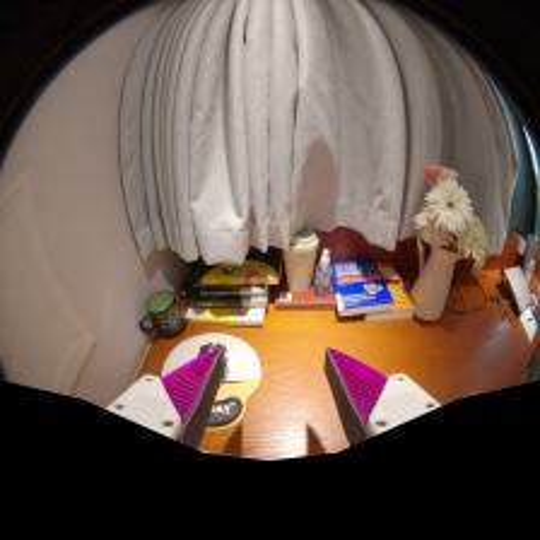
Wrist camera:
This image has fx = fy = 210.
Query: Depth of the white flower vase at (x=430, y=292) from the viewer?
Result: 16.8 in
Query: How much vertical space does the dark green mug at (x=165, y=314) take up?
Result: 3.9 in
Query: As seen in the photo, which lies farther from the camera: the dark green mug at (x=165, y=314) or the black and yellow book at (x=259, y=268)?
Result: The black and yellow book
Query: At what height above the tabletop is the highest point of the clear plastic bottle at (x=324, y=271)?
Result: 5.6 in
